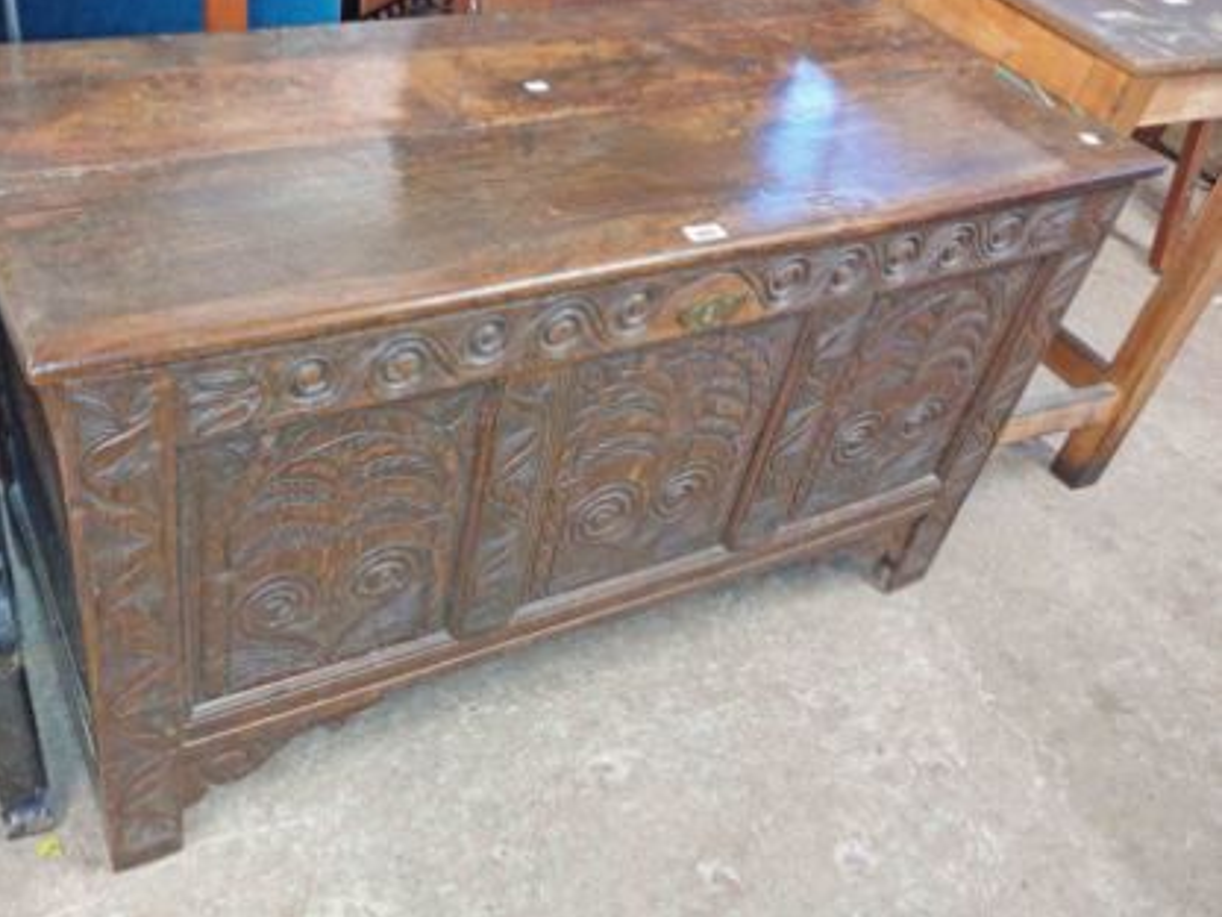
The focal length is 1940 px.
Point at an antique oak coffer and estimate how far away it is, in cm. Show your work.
Position in the image: (483, 333)
Opposite edges: (16, 439), (1152, 166)
Apparent size = sqrt((1152 - 16)**2 + (439 - 166)**2) = 1168 px
Real size ~ 114.2 cm
Distance = focal length * real size / apparent size = 1940 * 114.2 / 1168 = 189.7 cm
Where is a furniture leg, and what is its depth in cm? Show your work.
Position in the image: (985, 424)
Opposite edges: (891, 592), (1114, 207)
Apparent size = sqrt((1114 - 891)**2 + (592 - 207)**2) = 445 px
Real size ~ 53.2 cm
Distance = focal length * real size / apparent size = 1940 * 53.2 / 445 = 231.9 cm
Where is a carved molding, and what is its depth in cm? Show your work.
Position in the image: (588, 321)
Opposite edges: (183, 410), (1091, 207)
Apparent size = sqrt((1091 - 183)**2 + (410 - 207)**2) = 930 px
Real size ~ 85.1 cm
Distance = focal length * real size / apparent size = 1940 * 85.1 / 930 = 177.5 cm
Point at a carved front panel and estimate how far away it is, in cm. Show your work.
Position in the image: (327, 536)
Opposite edges: (201, 648), (477, 395)
Apparent size = sqrt((477 - 201)**2 + (648 - 395)**2) = 374 px
Real size ~ 35.9 cm
Distance = focal length * real size / apparent size = 1940 * 35.9 / 374 = 186.2 cm
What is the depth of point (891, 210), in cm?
189.1
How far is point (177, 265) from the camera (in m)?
1.671
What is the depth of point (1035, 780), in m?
2.284
